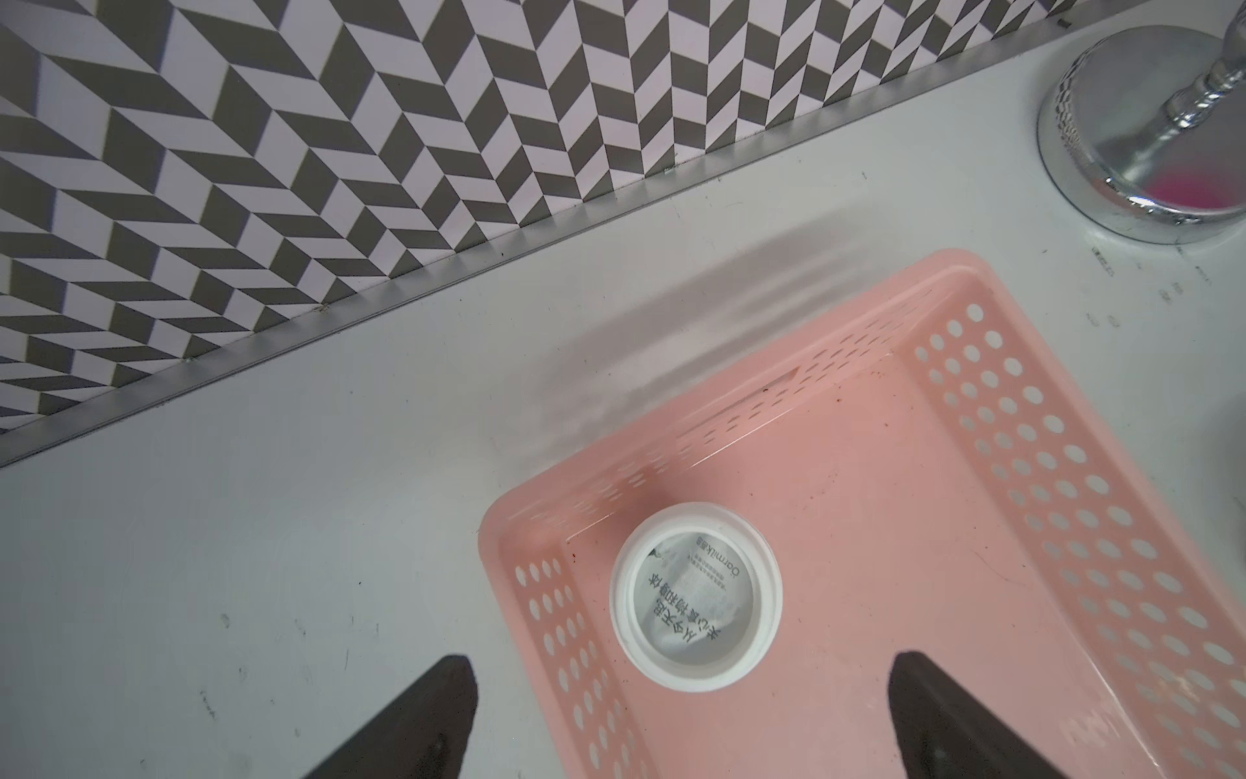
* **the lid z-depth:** 7.2 inches
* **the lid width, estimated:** 2.7 inches
